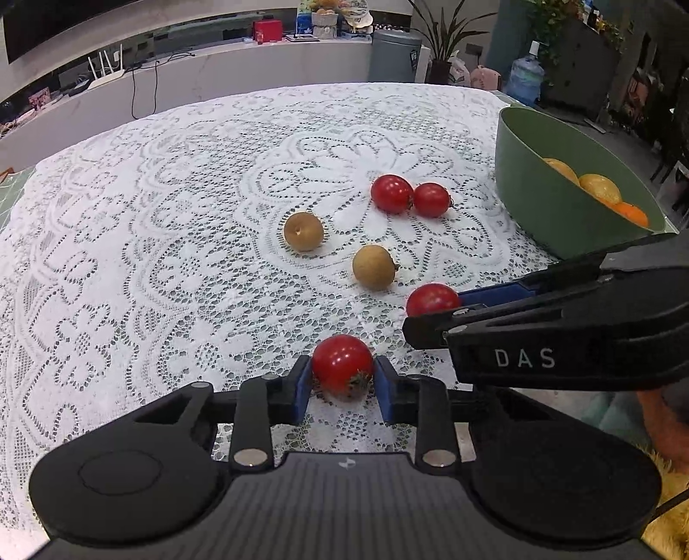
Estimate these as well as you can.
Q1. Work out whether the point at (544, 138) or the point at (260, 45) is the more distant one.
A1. The point at (260, 45).

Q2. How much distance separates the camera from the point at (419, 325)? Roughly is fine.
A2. 158 mm.

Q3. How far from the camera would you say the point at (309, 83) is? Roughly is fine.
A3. 1465 mm.

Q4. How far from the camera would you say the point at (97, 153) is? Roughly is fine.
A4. 317 mm.

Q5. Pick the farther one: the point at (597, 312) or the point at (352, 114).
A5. The point at (352, 114).

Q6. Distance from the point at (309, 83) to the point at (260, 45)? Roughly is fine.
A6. 354 mm.

